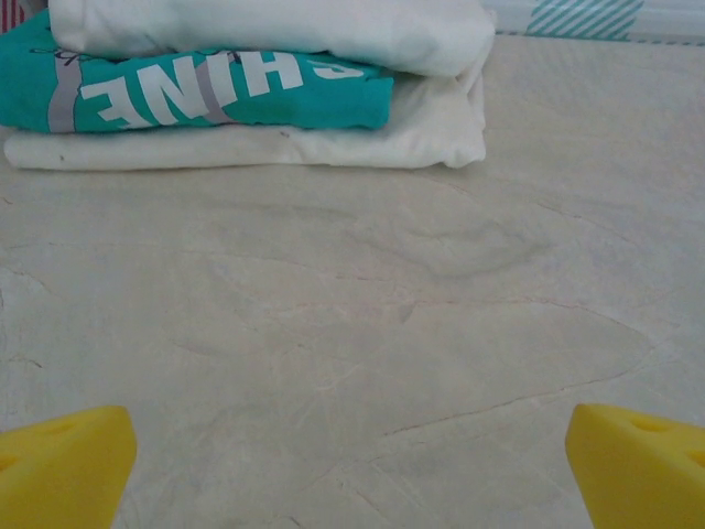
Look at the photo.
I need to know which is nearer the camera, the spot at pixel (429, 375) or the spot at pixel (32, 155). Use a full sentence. Of the spot at pixel (429, 375) and the spot at pixel (32, 155), the lower depth value goes to the spot at pixel (429, 375).
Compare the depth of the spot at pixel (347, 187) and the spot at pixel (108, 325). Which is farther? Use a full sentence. Between the spot at pixel (108, 325) and the spot at pixel (347, 187), the one that lies farther from the camera is the spot at pixel (347, 187).
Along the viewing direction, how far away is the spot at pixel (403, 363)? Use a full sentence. The camera is separated from the spot at pixel (403, 363) by 169 mm.
